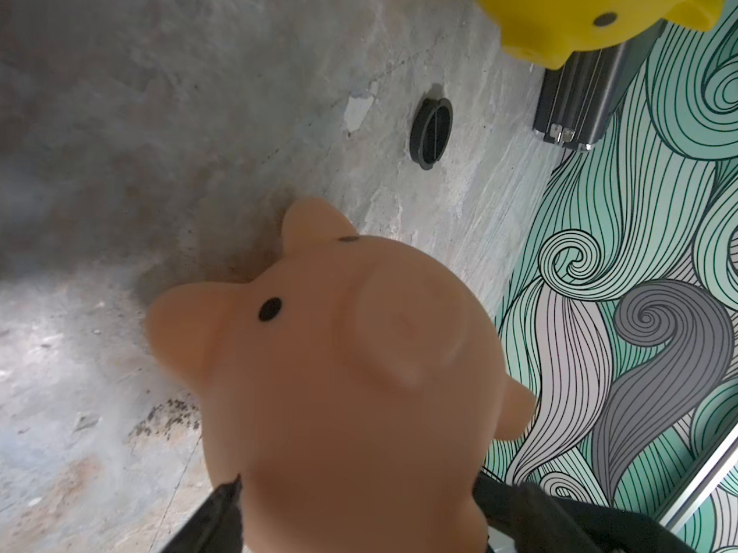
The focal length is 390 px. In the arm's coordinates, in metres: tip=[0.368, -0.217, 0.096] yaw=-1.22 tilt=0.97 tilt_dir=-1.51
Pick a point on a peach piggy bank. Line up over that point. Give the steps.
Peach piggy bank: at (340, 361)
Where the gripper would land: (169, 331)
Gap right in the image ≈ 0.014 m
Gap up in the image ≈ 0.020 m (measured parallel to the ground, though from here the point appears below the landing spot)
Image right, in the arm's axes = (cos(yaw), sin(yaw)) = (cos(-1.22), sin(-1.22)) = (0.344, -0.939)
Image up, in the arm's axes = (-sin(yaw), cos(yaw)) = (0.939, 0.344)
Move = gap right · image right + gap up · image up = 0.014 · (0.344, -0.939) + 0.020 · (0.939, 0.344) = (0.024, -0.006) m
New position = tip + move = (0.368, -0.217) + (0.024, -0.006) = (0.392, -0.223) m
Length of the move = √(0.024² + (-0.006)²) = 0.025 m
Lined up to begin with (within 0.02 m)? 0.025 ≥ 0.02, so no
